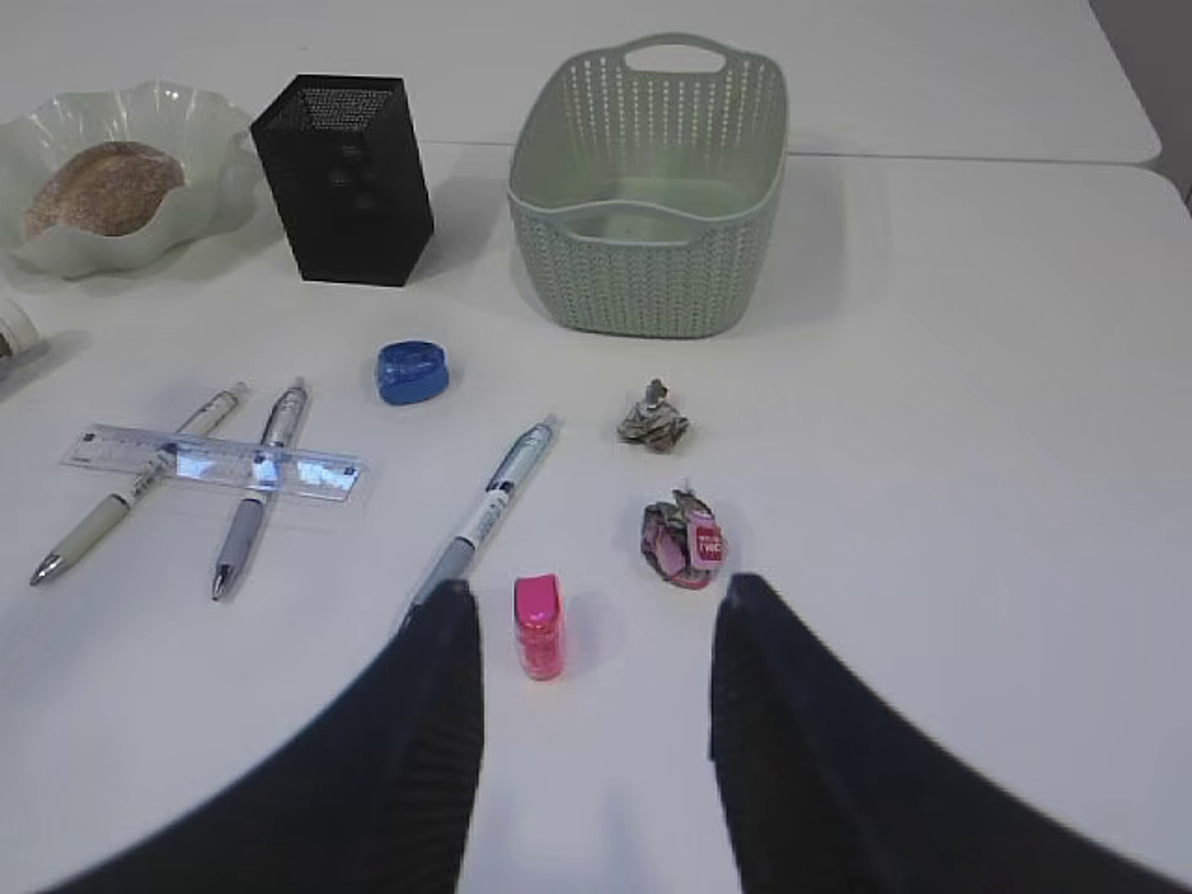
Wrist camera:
Tell me the width of the pink pencil sharpener @ (535,595) in the real world. Round it.
Answer: 2 centimetres
From the image, estimate how long the pink pencil sharpener @ (535,595) really is.
a: 8 centimetres
b: 16 centimetres
c: 30 centimetres
d: 4 centimetres
Answer: d
Who's farther from the camera here, the pink pencil sharpener @ (535,595) or the pen @ (114,507)?
a: the pink pencil sharpener
b: the pen
Answer: b
nearer the camera? the ruler @ (213,460) or the basket @ (647,172)
a: the basket
b: the ruler
Answer: b
